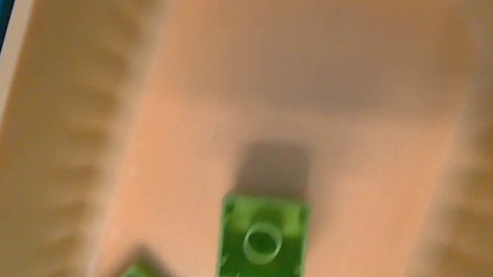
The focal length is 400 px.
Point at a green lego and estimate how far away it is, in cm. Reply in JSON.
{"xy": [262, 229], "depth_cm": 14.4}
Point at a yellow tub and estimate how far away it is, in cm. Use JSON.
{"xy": [358, 64], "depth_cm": 15.8}
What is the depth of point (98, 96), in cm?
15.0
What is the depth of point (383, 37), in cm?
15.6
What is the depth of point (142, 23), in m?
0.159
